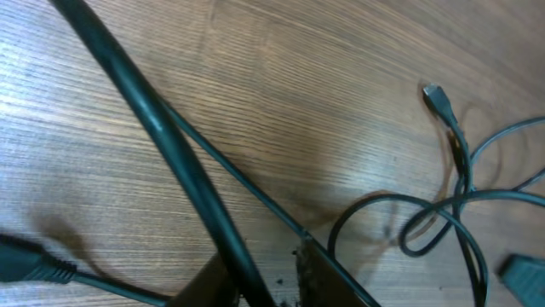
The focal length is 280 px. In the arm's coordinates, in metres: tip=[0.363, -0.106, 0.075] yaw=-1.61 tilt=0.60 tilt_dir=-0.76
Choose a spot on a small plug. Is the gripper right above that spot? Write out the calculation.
Small plug: at (436, 99)
Spot straight below the gripper: (214, 204)
Offset right in the picture ≈ 0.200 m
Offset up in the picture ≈ 0.083 m
Picture right, in the arm's axes = (cos(yaw), sin(yaw)) = (cos(-1.61), sin(-1.61)) = (-0.039, -0.999)
Picture up, in the arm's axes = (-sin(yaw), cos(yaw)) = (0.999, -0.039)
Move = offset right × picture right + offset up × picture up = 0.200 × (-0.039, -0.999) + 0.083 × (0.999, -0.039) = (0.075, -0.203) m
New position = tip + move = (0.363, -0.106) + (0.075, -0.203) = (0.438, -0.309) m
Distance to move = √(0.075² + (-0.203)²) = 0.216 m
Lined up (within 0.02 m)? 0.216 ≥ 0.02, so no
